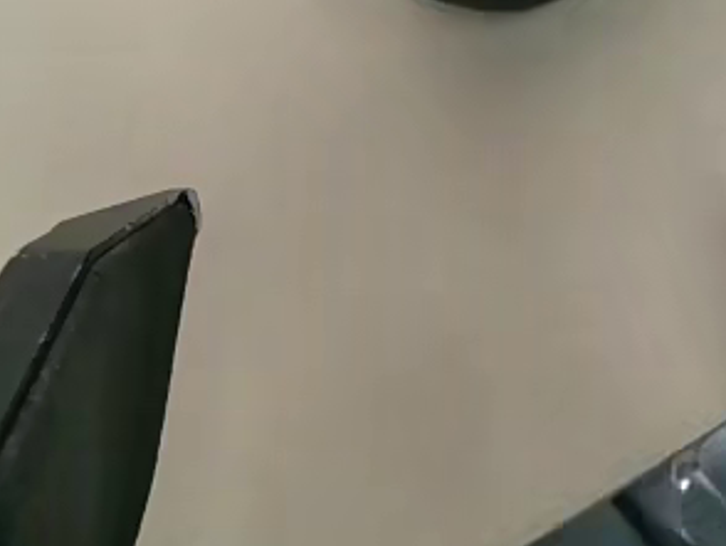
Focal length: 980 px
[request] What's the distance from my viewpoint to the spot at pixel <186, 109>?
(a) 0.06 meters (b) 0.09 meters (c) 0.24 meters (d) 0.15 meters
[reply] (d)
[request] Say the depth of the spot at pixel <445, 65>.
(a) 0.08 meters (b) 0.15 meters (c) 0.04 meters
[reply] (b)
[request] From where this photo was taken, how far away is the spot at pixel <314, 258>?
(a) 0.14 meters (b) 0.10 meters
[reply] (a)
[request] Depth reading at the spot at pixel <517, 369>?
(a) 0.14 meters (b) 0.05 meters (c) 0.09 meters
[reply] (a)
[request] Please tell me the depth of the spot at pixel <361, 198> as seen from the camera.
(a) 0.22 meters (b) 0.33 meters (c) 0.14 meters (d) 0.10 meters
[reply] (c)
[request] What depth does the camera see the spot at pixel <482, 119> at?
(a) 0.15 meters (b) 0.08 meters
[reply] (a)
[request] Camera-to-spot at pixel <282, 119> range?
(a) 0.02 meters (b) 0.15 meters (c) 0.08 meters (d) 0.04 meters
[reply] (b)
